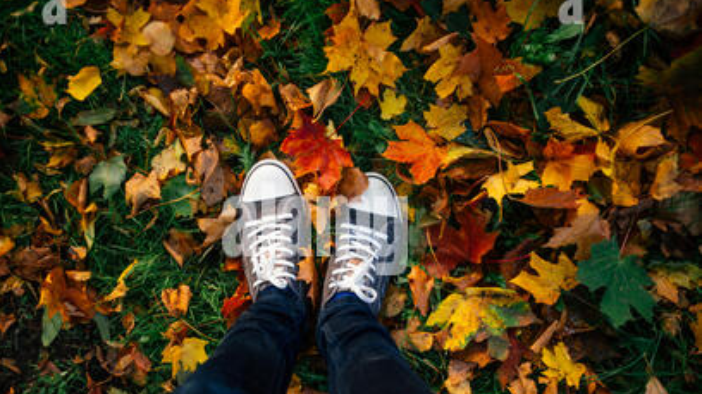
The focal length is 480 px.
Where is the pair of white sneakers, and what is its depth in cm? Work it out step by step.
Location: (293, 229)
Endpoints: (241, 217), (400, 253)
Apparent size = √((400 - 241)² + (253 - 217)²) = 163 px
Actual size ≈ 25.5 cm
Depth = focal length × actual size / apparent size = 480 × 25.5 / 163 = 75.1 cm
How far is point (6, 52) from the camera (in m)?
0.72
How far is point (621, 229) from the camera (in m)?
0.66
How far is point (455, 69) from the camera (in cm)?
67.1
